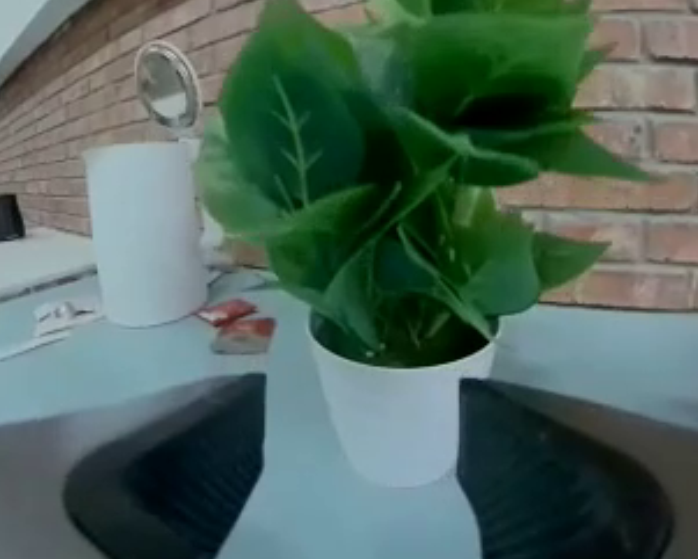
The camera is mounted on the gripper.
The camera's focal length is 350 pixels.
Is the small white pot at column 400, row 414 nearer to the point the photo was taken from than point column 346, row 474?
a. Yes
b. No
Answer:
a
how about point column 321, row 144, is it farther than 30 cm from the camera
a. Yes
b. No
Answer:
b
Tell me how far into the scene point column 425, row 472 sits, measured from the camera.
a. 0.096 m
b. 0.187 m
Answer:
b
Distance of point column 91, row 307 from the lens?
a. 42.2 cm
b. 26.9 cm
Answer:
a
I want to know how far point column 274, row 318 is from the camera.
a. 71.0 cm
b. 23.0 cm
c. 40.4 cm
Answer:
c
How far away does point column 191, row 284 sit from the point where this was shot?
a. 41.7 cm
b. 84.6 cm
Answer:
a
